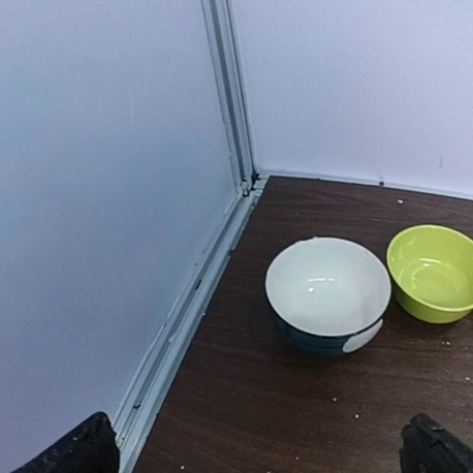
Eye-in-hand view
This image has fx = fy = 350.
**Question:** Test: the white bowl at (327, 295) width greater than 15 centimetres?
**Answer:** nope

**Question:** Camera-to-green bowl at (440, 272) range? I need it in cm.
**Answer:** Looks like 34.7 centimetres.

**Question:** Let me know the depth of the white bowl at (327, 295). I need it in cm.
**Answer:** Estimated at 34.0 centimetres.

